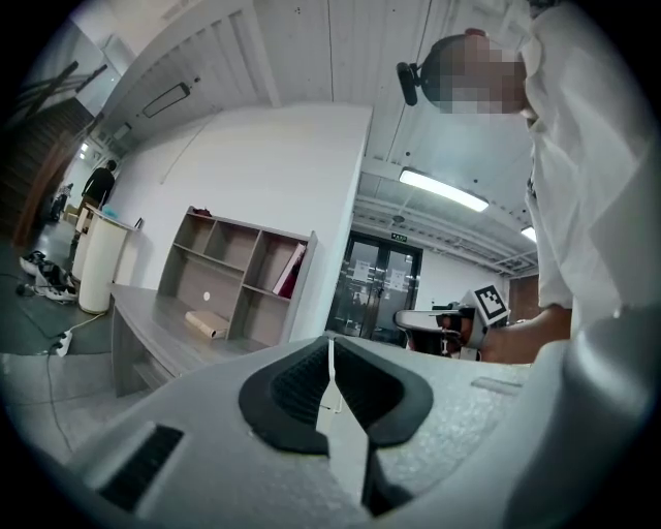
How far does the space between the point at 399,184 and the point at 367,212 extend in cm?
112.1

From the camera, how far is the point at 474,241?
8.408ft

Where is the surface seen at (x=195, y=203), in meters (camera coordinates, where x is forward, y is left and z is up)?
(0.947, 1.045, 0.453)

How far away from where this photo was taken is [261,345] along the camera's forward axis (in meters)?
0.687

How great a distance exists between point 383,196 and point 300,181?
207.4cm

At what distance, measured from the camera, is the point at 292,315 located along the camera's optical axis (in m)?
0.684

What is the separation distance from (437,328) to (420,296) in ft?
12.491

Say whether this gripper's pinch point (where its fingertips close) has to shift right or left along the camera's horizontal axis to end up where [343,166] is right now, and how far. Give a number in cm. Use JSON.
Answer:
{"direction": "right", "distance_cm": 8.0}

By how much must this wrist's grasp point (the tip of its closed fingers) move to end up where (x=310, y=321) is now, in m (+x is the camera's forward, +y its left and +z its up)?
(0.629, 0.107, -0.247)

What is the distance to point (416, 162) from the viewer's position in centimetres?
169.1

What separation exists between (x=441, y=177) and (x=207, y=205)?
268.5 cm

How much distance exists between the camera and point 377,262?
369.6 cm

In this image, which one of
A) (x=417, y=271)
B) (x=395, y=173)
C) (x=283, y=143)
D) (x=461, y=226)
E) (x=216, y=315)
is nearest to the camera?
(x=216, y=315)

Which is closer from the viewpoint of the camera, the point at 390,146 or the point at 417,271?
the point at 390,146

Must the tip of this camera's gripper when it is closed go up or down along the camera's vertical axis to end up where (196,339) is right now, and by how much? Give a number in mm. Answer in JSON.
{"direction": "down", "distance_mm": 264}

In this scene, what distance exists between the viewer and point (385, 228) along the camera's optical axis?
133.63 inches

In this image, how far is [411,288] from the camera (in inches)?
137.93

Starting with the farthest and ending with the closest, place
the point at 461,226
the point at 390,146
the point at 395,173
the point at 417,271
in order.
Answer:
the point at 417,271 → the point at 461,226 → the point at 395,173 → the point at 390,146

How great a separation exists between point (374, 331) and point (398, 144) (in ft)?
11.467

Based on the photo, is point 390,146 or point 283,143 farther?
point 390,146

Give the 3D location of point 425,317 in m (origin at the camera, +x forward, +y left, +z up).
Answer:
(0.213, -0.147, -0.088)

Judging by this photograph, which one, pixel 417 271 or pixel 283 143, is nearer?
pixel 283 143

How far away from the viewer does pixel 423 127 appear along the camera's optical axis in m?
1.213

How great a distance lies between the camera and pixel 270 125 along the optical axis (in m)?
1.121

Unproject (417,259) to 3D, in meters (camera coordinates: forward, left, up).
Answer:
(3.653, -2.215, 0.035)

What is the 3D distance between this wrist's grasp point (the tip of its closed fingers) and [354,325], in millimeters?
3580

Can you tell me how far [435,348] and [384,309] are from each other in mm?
3532
